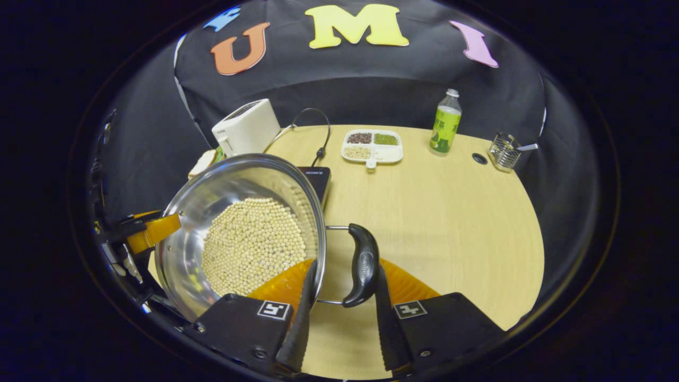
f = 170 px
Please give distance of the green bottle at <444, 123> from pixel <283, 214>.
A. 7.4 in
B. 16.2 in
Answer: B
Check which of pixel <383, 202> and pixel <283, 216> is farther from the camera.
A. pixel <283, 216>
B. pixel <383, 202>
Answer: B
How far away does the green bottle at <444, 123> sit from the point where this was shot?
A. 3.6 in
B. 12.6 in
C. 1.9 in
D. 6.7 in
Answer: B
Estimate the distance from the camera to pixel <201, 207>.
A. 8.1 in
B. 82.3 in
C. 38.0 in
D. 17.6 in
Answer: A
Could you tell me how far apart pixel <405, 158> and pixel <364, 158> really are?
A. 4.3 in
B. 0.8 in
C. 2.5 in
D. 1.4 in
Answer: A
What's the depth of pixel <283, 214> in this frame?
A. 52.2 in
B. 8.5 in
C. 15.6 in
D. 28.5 in
Answer: B
